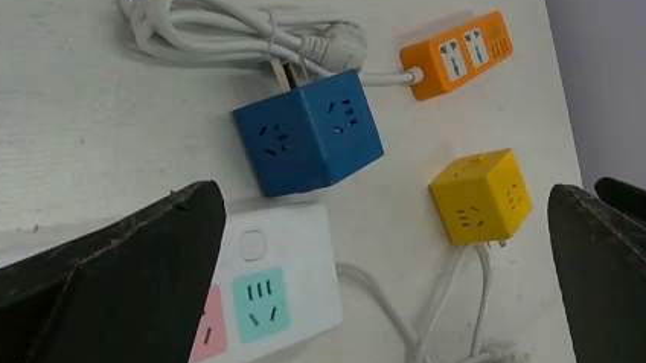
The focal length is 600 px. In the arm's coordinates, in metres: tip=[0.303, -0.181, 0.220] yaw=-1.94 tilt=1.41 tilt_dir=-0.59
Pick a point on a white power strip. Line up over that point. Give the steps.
White power strip: at (271, 299)
Spot straight below the gripper: (27, 276)
Gap right in the image ~ 0.113 m
Gap up in the image ~ 0.001 m
Image right, in the arm's axes = (cos(yaw), sin(yaw)) = (cos(-1.94), sin(-1.94)) = (-0.361, -0.933)
Image up, in the arm's axes = (-sin(yaw), cos(yaw)) = (0.933, -0.361)
Move = gap right * image right + gap up * image up = 0.113 * (-0.361, -0.933) + 0.001 * (0.933, -0.361) = (-0.040, -0.106) m
Goal = tip + move = (0.303, -0.181) + (-0.040, -0.106) = (0.263, -0.287) m
Length of the move = sqrt((-0.040)**2 + (-0.106)**2) = 0.113 m
Already lined up (within 0.02 m)? 0.113 >= 0.02, so no
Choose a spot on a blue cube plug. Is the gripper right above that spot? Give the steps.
Blue cube plug: at (310, 138)
Spot straight below the gripper: (27, 276)
Gap right in the image ~ 0.106 m
Gap up in the image ~ 0.086 m
Image right, in the arm's axes = (cos(yaw), sin(yaw)) = (cos(-1.94), sin(-1.94)) = (-0.361, -0.933)
Image up, in the arm's axes = (-sin(yaw), cos(yaw)) = (0.933, -0.361)
Move = gap right * image right + gap up * image up = 0.106 * (-0.361, -0.933) + 0.086 * (0.933, -0.361) = (0.042, -0.130) m
Goal = tip + move = (0.303, -0.181) + (0.042, -0.130) = (0.345, -0.311) m
Length of the move = sqrt(0.042**2 + (-0.130)**2) = 0.137 m
Lined up (within 0.02 m)? 0.137 >= 0.02, so no
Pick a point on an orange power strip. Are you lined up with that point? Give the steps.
Orange power strip: at (451, 58)
Spot straight below the gripper: (27, 276)
Gap right in the image ~ 0.279 m
Gap up in the image ~ 0.223 m
Image right, in the arm's axes = (cos(yaw), sin(yaw)) = (cos(-1.94), sin(-1.94)) = (-0.361, -0.933)
Image up, in the arm's axes = (-sin(yaw), cos(yaw)) = (0.933, -0.361)
Move = gap right * image right + gap up * image up = 0.279 * (-0.361, -0.933) + 0.223 * (0.933, -0.361) = (0.107, -0.341) m
Goal = tip + move = (0.303, -0.181) + (0.107, -0.341) = (0.410, -0.522) m
Length of the move = sqrt(0.107**2 + (-0.341)**2) = 0.357 m
Lined up (within 0.02 m)? 0.357 >= 0.02, so no
